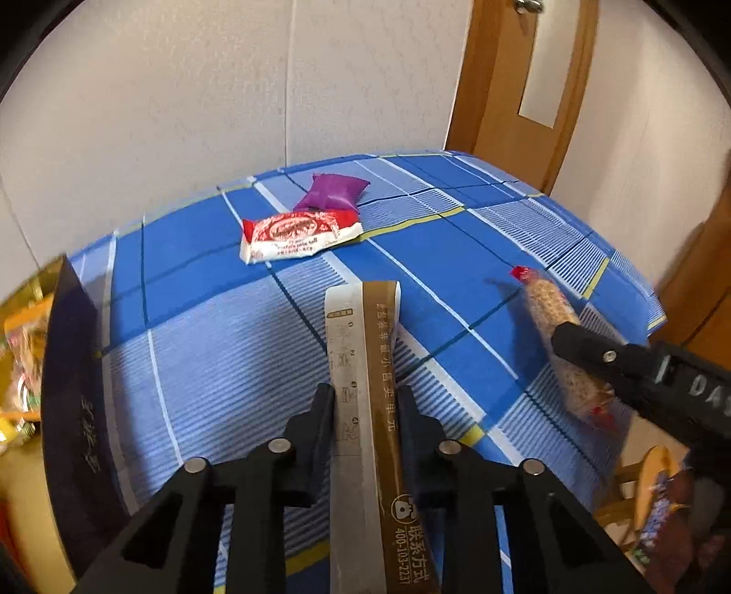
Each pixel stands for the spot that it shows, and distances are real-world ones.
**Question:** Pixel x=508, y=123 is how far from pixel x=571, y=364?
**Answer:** 32in.

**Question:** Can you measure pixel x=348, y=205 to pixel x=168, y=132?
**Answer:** 10in.

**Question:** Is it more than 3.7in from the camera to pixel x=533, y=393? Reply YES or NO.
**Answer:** YES.

